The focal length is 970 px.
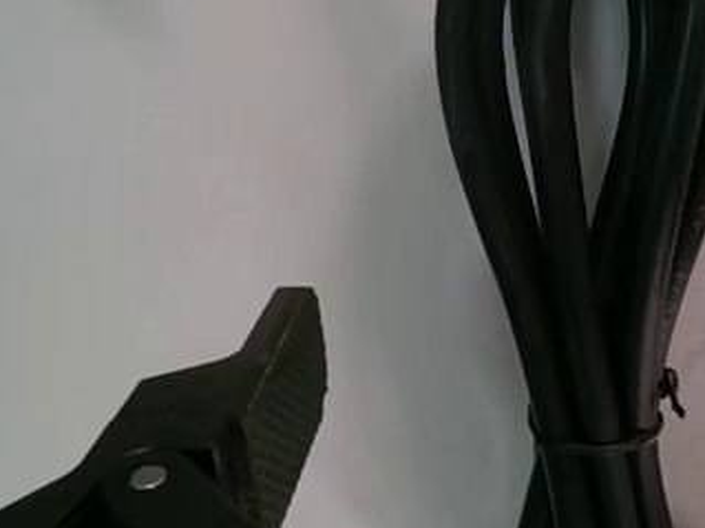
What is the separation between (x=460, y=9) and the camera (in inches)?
5.54

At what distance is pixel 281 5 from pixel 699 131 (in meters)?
0.084

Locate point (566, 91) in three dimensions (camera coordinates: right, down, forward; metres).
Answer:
(0.032, -0.026, 0.140)

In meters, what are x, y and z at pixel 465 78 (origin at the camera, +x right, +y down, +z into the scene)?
(0.017, -0.028, 0.143)

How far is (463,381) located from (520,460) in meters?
0.019

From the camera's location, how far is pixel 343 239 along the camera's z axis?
191mm

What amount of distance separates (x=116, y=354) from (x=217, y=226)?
4.6cm

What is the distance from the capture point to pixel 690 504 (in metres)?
0.168

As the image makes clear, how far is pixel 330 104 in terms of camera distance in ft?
0.605

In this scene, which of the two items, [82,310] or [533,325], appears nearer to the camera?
[533,325]

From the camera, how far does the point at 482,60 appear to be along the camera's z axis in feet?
0.466

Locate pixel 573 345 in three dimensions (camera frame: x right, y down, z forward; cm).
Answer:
(3.4, 1.3, 14.6)

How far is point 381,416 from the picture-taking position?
0.199 m

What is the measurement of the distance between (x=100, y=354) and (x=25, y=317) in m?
0.022

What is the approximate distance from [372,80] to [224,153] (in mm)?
38

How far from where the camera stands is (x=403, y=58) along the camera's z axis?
0.570ft

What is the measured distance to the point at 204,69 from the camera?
0.197m

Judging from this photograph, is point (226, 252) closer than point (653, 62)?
No

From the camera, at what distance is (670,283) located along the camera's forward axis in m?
0.148

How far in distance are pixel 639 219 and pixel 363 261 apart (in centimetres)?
6.5

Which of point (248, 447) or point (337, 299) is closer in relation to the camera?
point (248, 447)
